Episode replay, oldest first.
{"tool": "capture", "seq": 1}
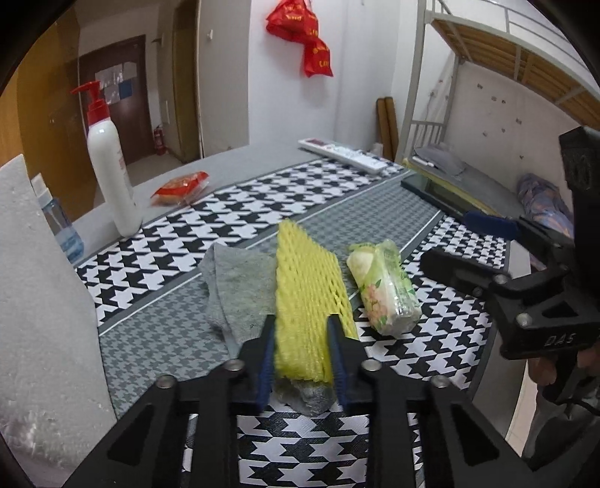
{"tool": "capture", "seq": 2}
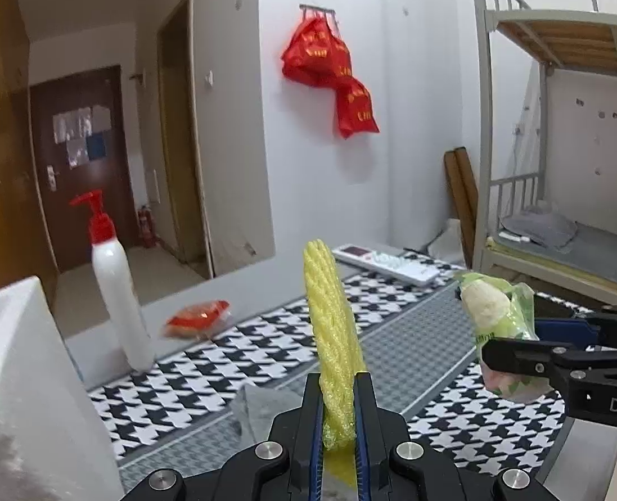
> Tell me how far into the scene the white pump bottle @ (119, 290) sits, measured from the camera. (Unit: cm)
That's 30.9 cm.
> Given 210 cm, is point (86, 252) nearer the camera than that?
No.
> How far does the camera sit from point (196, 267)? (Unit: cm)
Somewhere near 271.6 cm.
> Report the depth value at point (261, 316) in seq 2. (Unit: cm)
It's 43.5 cm away.
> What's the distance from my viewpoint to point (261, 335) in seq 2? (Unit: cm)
Maybe 39.4 cm.
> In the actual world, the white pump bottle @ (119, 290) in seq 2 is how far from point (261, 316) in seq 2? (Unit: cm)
They're about 18.7 cm apart.
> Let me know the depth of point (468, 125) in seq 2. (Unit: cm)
Looks like 219.6 cm.
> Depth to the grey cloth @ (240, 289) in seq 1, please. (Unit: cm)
It's roughly 14.9 cm from the lens.
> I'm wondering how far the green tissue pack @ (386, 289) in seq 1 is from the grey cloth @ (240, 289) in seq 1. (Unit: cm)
It comes to 9.8 cm.
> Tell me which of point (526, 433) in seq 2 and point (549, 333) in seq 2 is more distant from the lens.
I'd go with point (526, 433) in seq 2.
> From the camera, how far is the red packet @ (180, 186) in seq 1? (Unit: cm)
That's 26.9 cm.
